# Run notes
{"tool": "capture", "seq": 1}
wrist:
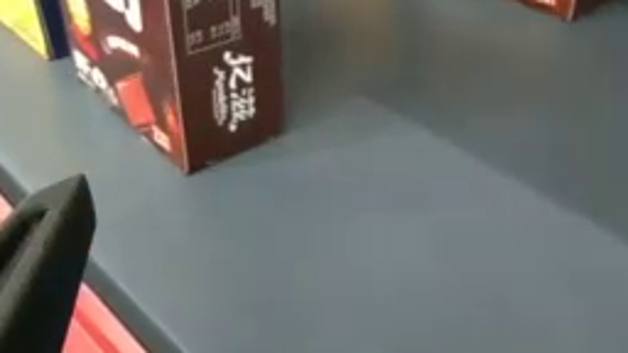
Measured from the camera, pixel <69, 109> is 33.7 centimeters away.
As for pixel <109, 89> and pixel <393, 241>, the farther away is pixel <109, 89>.
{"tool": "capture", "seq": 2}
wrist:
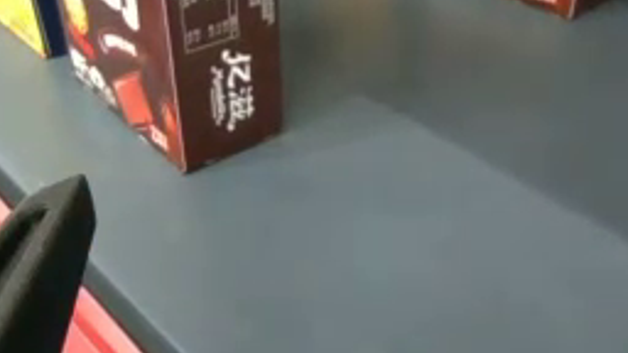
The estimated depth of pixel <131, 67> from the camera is 30.0 centimeters.
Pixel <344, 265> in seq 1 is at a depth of 26.1 centimeters.
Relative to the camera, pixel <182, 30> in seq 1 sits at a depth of 27.2 centimeters.
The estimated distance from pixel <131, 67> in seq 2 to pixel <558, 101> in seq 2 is 17.4 centimeters.
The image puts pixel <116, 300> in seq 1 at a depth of 25.5 centimeters.
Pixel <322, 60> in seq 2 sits 36.6 centimeters from the camera.
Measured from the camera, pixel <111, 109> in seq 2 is 33.1 centimeters away.
